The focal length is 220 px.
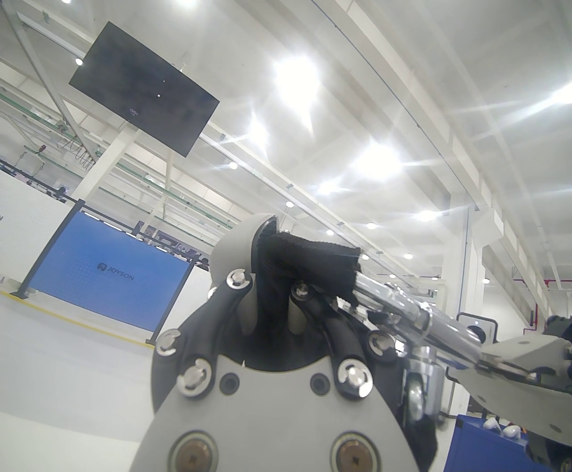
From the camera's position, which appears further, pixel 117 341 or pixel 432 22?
pixel 432 22

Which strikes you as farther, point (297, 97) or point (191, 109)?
point (297, 97)

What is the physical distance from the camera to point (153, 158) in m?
7.685

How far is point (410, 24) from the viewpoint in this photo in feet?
13.541

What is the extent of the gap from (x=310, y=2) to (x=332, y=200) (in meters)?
5.048

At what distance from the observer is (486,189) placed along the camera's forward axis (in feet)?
20.709

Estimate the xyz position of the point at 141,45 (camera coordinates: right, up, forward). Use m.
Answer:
(-1.659, 2.311, 2.400)

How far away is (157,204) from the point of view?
8029 millimetres

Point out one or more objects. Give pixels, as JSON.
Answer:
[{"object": "lock", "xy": [429, 322]}]

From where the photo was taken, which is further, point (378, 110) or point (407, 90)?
point (378, 110)

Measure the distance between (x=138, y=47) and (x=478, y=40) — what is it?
6504 millimetres

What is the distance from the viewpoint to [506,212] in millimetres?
6978

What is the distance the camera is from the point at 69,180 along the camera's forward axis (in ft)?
21.881

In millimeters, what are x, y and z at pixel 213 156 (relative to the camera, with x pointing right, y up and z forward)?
(-1875, 2299, 6169)

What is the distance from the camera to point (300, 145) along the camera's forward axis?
642.4cm

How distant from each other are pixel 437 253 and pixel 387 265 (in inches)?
93.37

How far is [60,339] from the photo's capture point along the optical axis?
1717mm

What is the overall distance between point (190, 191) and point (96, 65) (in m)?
5.583
